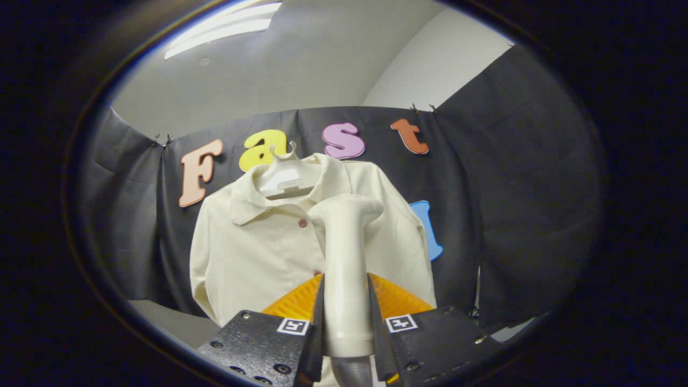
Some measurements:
**Question:** ok so the cream button-front shirt @ (258, 247) and the surface at (449, 203), which one is further away from the camera in this shot
**Answer:** Looks like the surface at (449, 203).

**Question:** How far into the scene is the surface at (391, 98), counting from the camera?
**Answer:** I'd say 168.0 cm.

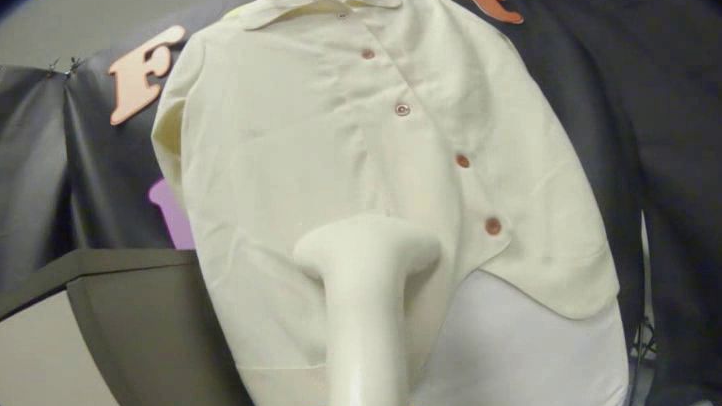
**Question:** How far into the scene is the cream button-up shirt @ (346, 155), counting from the camera?
**Answer:** I'd say 30.1 cm.

